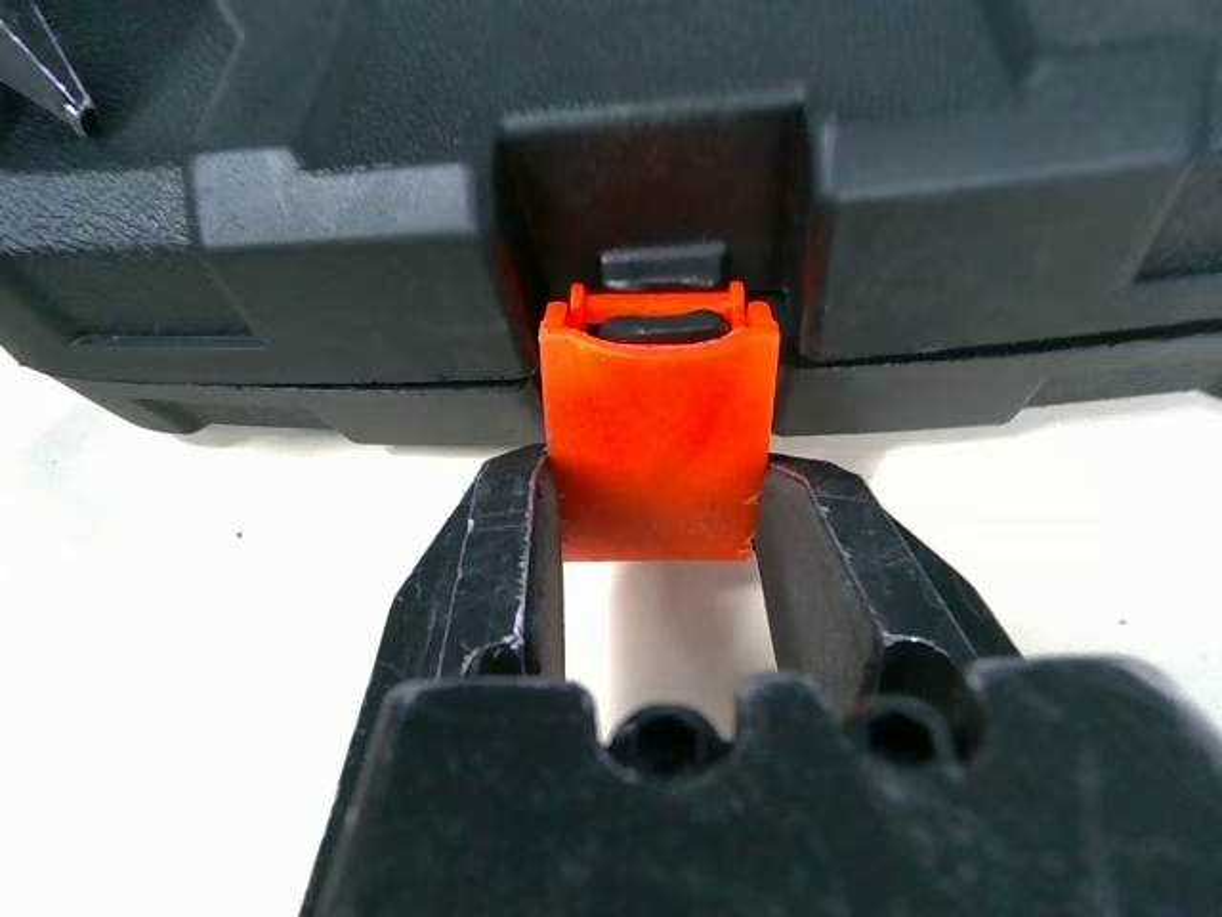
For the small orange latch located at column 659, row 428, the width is 2.7 cm.
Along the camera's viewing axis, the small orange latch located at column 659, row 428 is 9.4 cm out.
